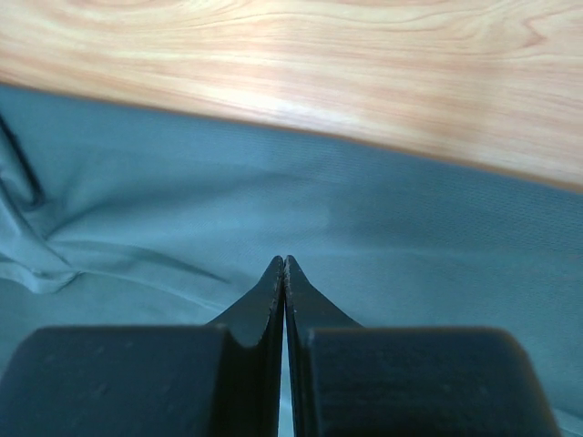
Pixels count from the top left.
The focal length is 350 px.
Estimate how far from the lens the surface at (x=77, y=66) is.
Estimated at 21.2 cm.

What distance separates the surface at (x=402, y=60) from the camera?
About 14.7 cm from the camera.

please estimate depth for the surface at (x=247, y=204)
19.7 cm from the camera.

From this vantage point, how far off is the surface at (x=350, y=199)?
17.2 cm.

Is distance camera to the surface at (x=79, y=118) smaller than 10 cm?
no

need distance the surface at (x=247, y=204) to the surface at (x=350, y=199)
Close to 5.8 cm.

